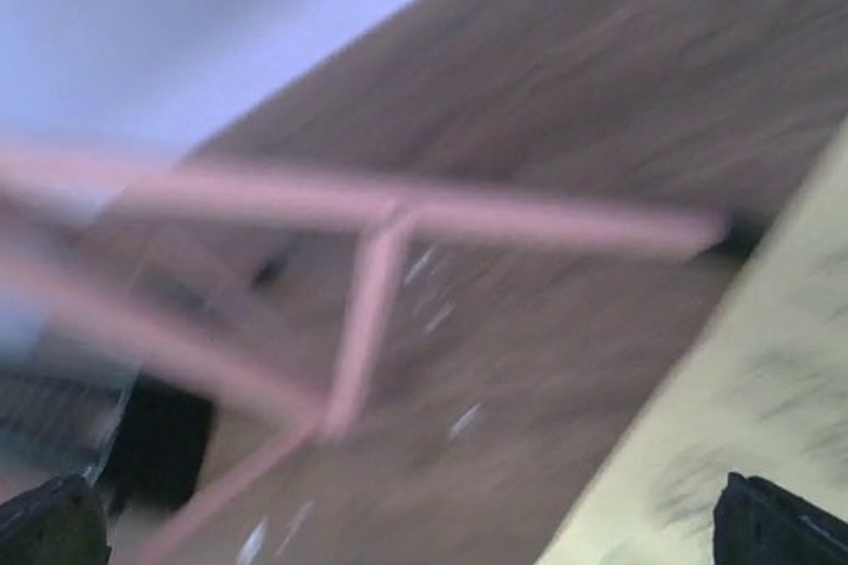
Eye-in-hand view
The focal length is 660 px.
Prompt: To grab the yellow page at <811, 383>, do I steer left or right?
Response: Right.

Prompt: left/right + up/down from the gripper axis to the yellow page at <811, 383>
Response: 0.147 m right, then 0.064 m down.

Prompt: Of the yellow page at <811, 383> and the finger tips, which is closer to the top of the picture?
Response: The yellow page at <811, 383>.

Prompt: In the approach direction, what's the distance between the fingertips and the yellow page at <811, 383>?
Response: Approximately 0.130 m.

